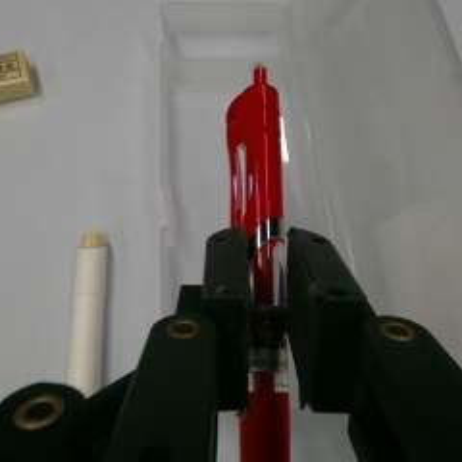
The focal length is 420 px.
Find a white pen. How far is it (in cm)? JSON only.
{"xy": [91, 256], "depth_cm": 17.9}
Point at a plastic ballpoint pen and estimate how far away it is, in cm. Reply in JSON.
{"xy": [253, 114], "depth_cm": 10.1}
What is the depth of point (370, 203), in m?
0.209
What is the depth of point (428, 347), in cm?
6.2
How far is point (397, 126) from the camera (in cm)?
22.9
